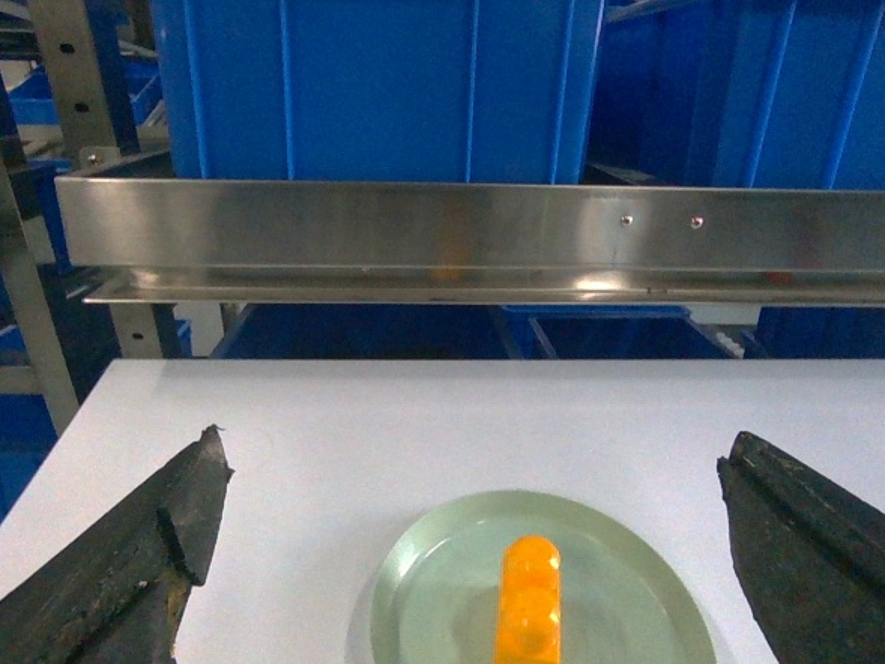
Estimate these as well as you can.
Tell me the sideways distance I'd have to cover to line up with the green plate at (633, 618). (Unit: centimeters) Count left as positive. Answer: -11.6
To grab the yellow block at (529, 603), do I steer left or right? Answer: right
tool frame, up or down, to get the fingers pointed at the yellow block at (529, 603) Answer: down
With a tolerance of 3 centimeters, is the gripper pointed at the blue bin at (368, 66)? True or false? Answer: False
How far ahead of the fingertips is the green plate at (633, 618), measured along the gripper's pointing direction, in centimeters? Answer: 13.7
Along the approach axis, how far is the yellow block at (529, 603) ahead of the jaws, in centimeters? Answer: 11.0
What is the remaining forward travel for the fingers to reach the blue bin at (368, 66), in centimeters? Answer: 39.4
